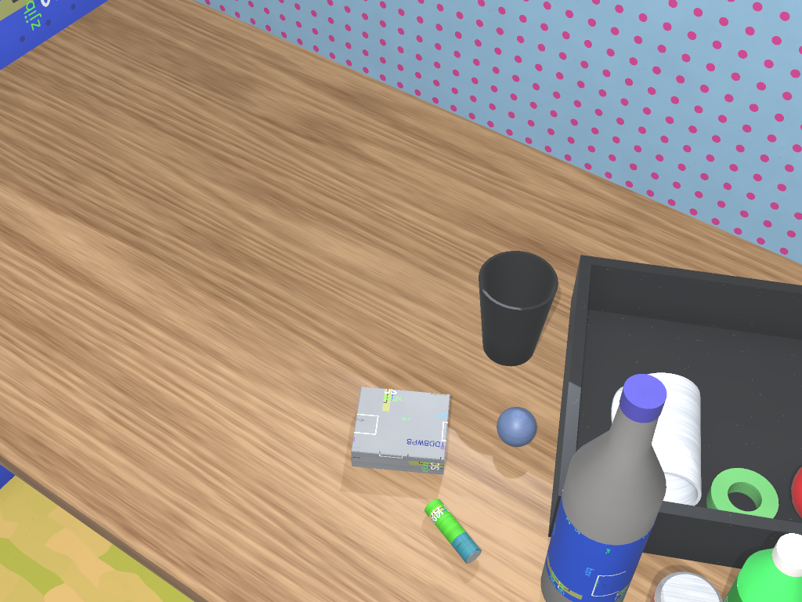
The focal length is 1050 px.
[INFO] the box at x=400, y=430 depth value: 102.9 cm.
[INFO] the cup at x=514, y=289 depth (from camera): 111.6 cm.
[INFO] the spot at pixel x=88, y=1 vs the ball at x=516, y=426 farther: The spot at pixel x=88, y=1.
